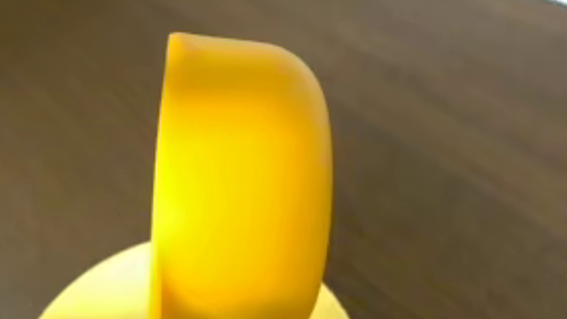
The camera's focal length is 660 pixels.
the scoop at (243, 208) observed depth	9.8 cm
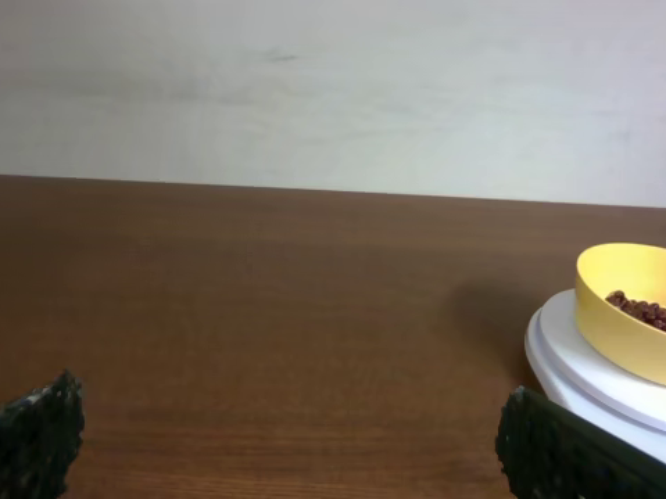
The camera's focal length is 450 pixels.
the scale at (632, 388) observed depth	29.7 cm
